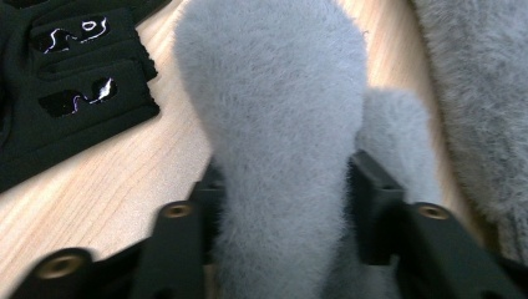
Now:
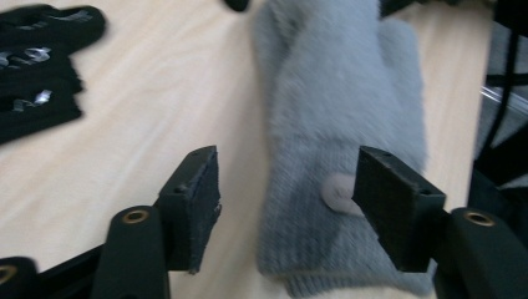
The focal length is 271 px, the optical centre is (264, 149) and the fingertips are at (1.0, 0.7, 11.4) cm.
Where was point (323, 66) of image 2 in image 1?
out of view
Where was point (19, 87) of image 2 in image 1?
[74, 78]
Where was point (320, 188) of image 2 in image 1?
out of view
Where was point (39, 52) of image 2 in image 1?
[95, 25]
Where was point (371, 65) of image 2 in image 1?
out of view
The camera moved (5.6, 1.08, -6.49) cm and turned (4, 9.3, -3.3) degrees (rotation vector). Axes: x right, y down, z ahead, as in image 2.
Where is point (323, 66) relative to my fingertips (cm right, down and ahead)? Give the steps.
In image 1: out of view, so can't triangulate
Depth by eye ~ 17.3 cm
Right of the camera = (x - centre x) * depth / focal length = (323 - 264) * 17.3 / 271 = 3.8 cm
Down from the camera = (y - centre y) * depth / focal length = (66 - 149) * 17.3 / 271 = -5.3 cm
From the fingertips = (right, down, depth) - fingertips = (3.8, -5.3, 17.3) - (1.0, 0.7, 11.4) = (2.8, -6.0, 5.9) cm
Between the fingers? no
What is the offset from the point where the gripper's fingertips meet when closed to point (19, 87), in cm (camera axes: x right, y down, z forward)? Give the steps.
In image 1: (74, 78)
Lens distortion: small
Without the rotation = (74, 78) rotated by (-4, -9.3, 3.3) degrees = (9, 76)
Shift in y = 76 - 87 = -11 px
Pixels from centre = 76 - 149 = -73 px
Depth = (focal length * move down - pixels from centre * move ahead) / shift = (271 * 1.08 - (-73) * (-6.49)) / (-11) = (292.68 - 473.77) / (-11) = -181.09 / (-11) = 16.5 cm
Right of the camera ~ -15.1 cm
Down from the camera ~ -3.8 cm
From the fingertips = (right, down, depth) - fingertips = (-15.1, -3.8, 16.5) - (1.0, 0.7, 11.4) = (-16.1, -4.5, 5.1) cm
Between the fingers? no
